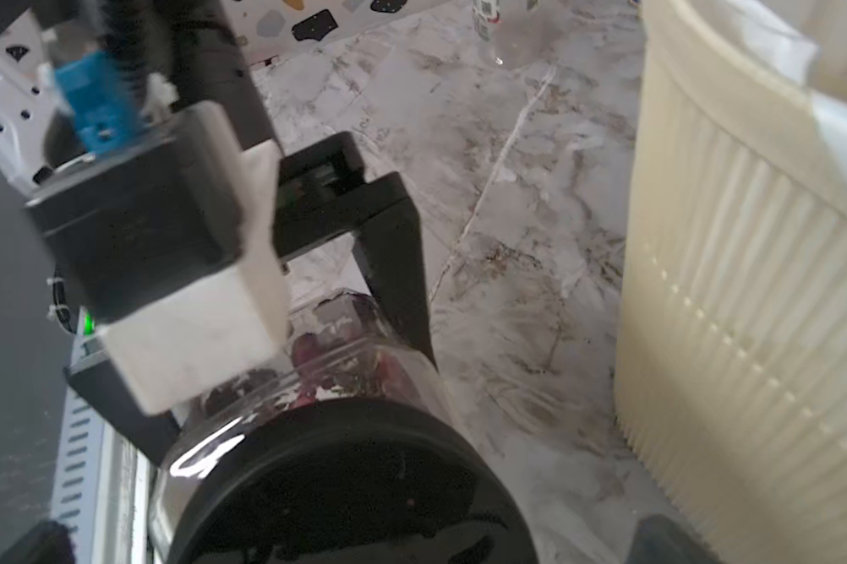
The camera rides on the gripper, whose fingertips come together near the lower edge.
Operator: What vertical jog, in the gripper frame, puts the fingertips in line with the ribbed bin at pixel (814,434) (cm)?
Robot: down: 4 cm
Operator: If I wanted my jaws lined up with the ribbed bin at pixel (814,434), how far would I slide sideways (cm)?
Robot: right: 14 cm
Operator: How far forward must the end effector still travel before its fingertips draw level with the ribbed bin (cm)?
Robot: 7 cm
